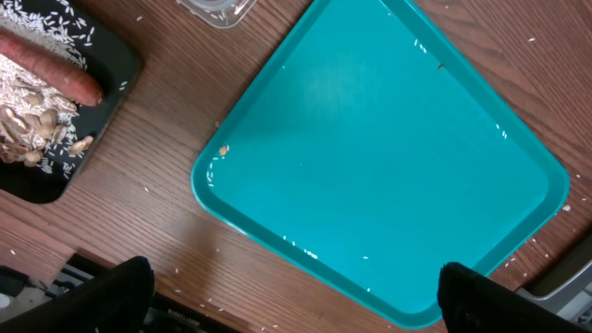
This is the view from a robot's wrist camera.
What is the Euclidean distance from the gripper fingertips to the tray at (385, 175)? No need to be exact. Reply in plain English. Answer: About 290 mm from the tray at (385, 175).
Is 480 mm more than the distance from the fingertips to the carrot? Answer: yes
